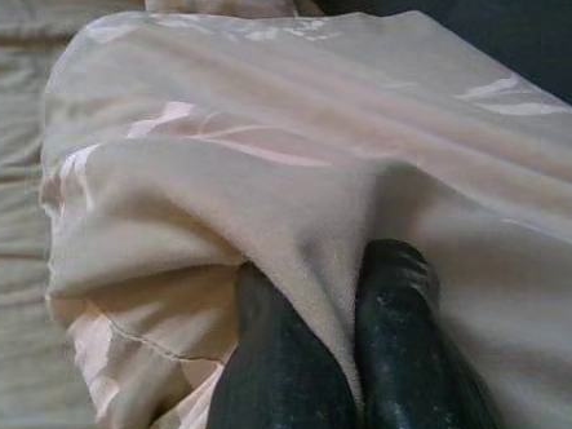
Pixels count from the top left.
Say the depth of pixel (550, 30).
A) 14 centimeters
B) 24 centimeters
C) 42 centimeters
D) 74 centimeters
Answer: C
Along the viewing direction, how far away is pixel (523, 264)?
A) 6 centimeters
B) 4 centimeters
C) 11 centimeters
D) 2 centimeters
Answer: C
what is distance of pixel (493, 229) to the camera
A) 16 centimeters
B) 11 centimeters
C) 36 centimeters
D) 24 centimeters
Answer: B
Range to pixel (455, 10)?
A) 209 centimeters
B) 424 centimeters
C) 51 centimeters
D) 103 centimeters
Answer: C
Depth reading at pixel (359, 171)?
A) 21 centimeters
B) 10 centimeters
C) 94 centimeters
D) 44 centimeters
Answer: B
